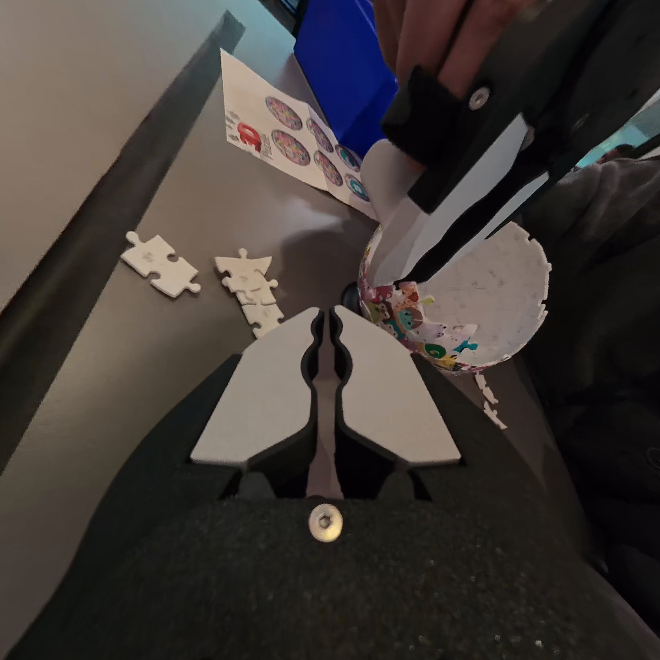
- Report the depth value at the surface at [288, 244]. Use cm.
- Around 22.4 cm.
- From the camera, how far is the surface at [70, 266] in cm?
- It's about 12.4 cm away.
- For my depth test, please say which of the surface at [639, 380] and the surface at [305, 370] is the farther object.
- The surface at [639, 380] is more distant.
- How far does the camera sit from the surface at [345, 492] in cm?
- About 16.2 cm from the camera.
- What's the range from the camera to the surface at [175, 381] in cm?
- 13.1 cm.
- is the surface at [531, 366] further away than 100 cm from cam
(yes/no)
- no
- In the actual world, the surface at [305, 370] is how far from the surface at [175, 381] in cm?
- About 7.7 cm apart.
